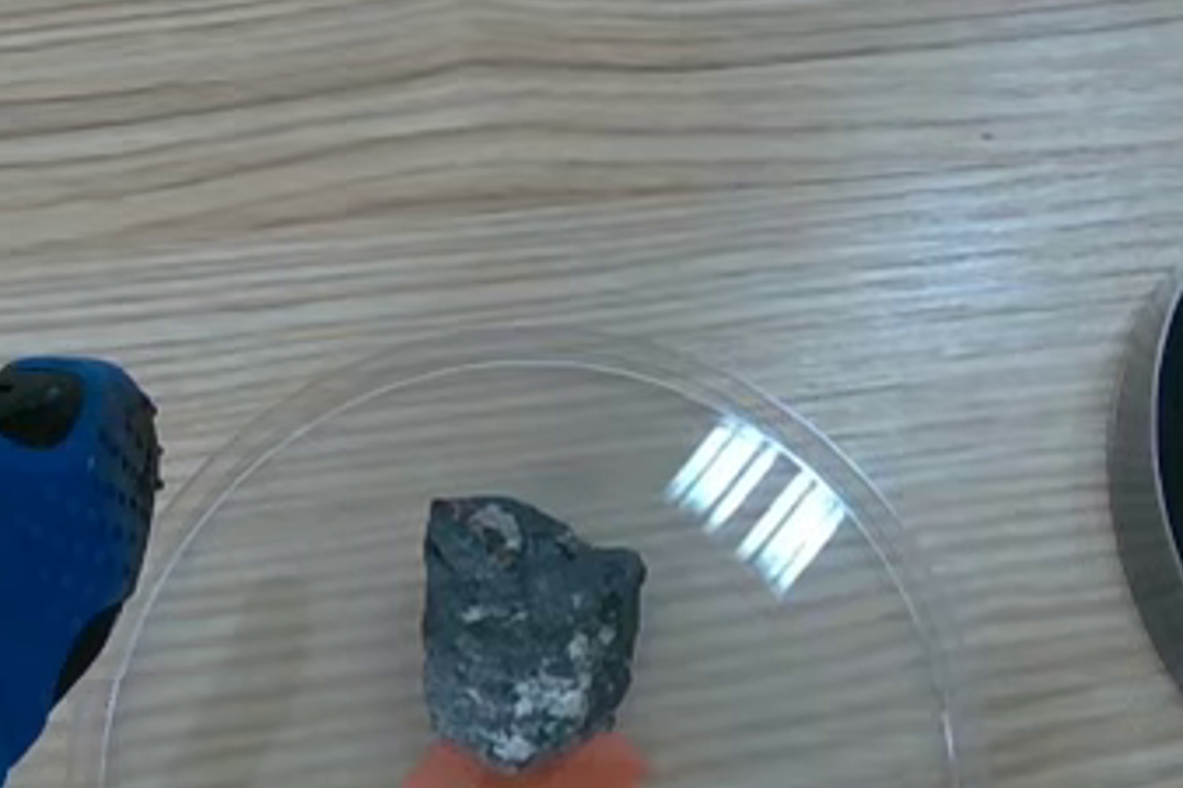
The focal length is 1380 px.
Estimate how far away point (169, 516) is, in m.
0.157
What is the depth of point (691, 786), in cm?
14.9
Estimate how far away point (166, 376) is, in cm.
16.2
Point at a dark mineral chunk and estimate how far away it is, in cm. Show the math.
Location: (526, 607)
Endpoints: (507, 768), (541, 514)
Apparent size = √((541 - 507)² + (768 - 514)²) = 256 px
Actual size ≈ 2.6 cm
Distance from the camera = focal length · actual size / apparent size = 1380 · 2.6 / 256 = 14.0 cm
